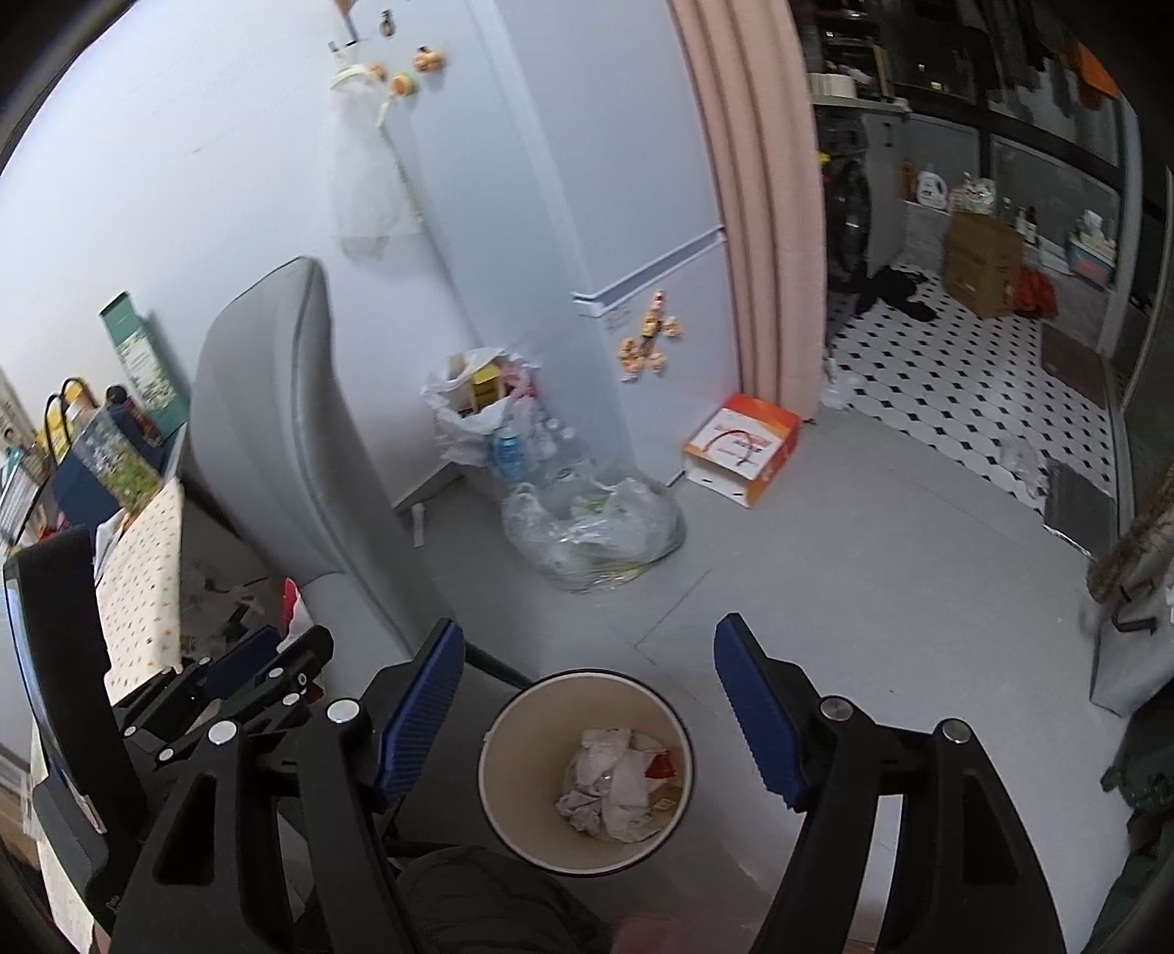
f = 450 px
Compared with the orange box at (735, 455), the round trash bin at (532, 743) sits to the left in the photo.
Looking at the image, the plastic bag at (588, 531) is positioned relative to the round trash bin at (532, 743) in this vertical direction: up.
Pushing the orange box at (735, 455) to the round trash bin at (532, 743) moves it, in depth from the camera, closer
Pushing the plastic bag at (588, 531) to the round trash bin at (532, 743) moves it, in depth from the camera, closer
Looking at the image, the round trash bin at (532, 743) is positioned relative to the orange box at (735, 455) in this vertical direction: down.
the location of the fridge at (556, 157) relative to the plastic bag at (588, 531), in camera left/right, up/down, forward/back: 0.05 m left, 0.59 m up and 0.38 m back
